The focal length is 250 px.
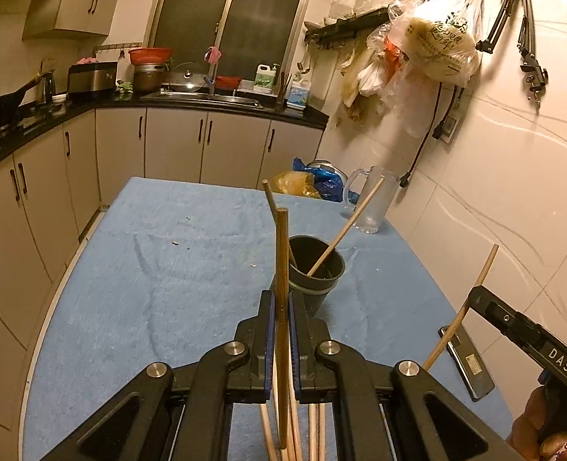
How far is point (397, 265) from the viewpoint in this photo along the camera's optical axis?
523 millimetres

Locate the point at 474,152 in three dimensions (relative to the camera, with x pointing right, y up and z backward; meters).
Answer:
(0.518, 0.212, -0.519)

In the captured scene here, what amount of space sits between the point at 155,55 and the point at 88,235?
1245mm

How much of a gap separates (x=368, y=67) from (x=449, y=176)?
0.577 meters

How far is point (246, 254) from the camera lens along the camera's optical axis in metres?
0.431

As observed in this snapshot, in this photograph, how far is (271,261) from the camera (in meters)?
0.434

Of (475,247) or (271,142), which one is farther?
(271,142)

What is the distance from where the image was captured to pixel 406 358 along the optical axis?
1.048ft

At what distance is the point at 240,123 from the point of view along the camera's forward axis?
4.453 ft

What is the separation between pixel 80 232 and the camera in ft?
3.784

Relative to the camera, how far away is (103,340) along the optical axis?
0.745 feet

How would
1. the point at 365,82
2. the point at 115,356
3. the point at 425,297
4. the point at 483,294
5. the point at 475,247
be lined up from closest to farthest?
the point at 483,294, the point at 115,356, the point at 425,297, the point at 475,247, the point at 365,82

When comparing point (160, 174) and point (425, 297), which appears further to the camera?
point (160, 174)

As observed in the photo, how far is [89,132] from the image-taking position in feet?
3.519

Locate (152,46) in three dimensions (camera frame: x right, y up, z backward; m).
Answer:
(-1.007, 1.423, -1.371)

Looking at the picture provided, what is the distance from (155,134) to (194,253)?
121.5 centimetres

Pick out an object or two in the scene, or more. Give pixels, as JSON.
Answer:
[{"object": "dark cylindrical holder", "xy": [316, 275]}, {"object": "clear glass mug", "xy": [374, 200]}, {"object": "chopstick", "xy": [282, 270]}]

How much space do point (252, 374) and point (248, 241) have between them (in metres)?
0.399
